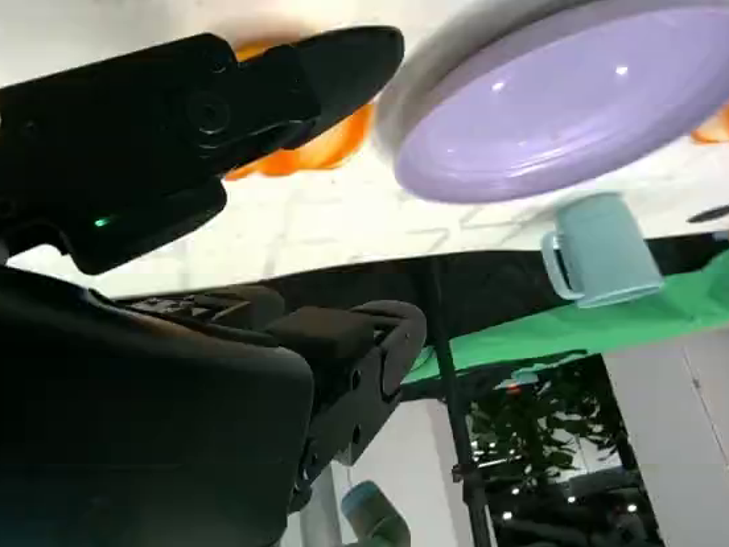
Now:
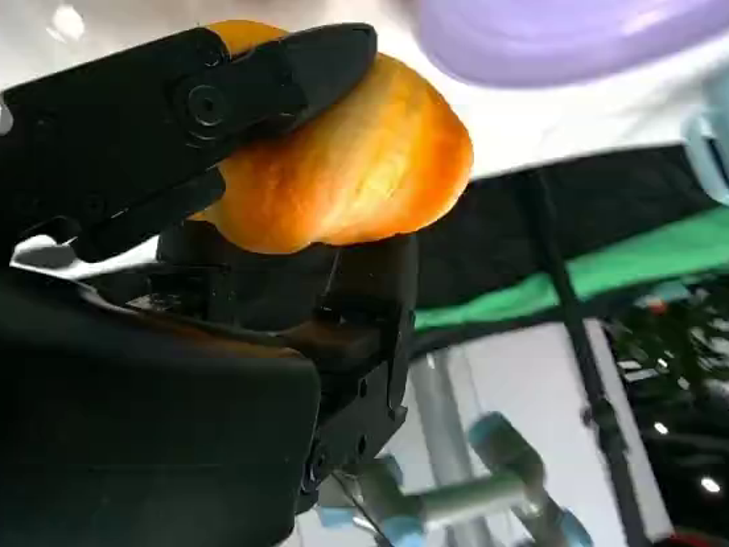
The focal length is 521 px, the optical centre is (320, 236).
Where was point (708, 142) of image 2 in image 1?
[557, 253]
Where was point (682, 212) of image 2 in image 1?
[538, 306]
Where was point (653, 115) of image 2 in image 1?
[521, 229]
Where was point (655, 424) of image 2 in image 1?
[502, 512]
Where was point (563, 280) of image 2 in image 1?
[445, 355]
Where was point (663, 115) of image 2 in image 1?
[528, 230]
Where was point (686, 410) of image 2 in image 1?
[529, 496]
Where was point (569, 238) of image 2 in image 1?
[452, 319]
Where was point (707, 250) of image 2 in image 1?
[552, 339]
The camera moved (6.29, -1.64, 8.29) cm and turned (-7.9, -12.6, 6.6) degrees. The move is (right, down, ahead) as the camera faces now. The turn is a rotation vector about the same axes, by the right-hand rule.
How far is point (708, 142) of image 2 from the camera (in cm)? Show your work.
Same point in image 1: (557, 253)
Lens distortion: small
Corrected for the turn = (557, 253) rotated by (7.9, 12.6, -6.6) degrees = (713, 139)
Parallax in x = 713 - 708 = 5 px, too small to triangulate
Depth by eye: about 34.0 cm
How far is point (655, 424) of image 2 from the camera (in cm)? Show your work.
Same point in image 1: (502, 512)
Lens distortion: small
Corrected for the turn = (502, 512) rotated by (7.9, 12.6, -6.6) degrees = (657, 421)
Parallax in y = 421 - 424 = -3 px, too small to triangulate
Depth by eye: about 427.8 cm
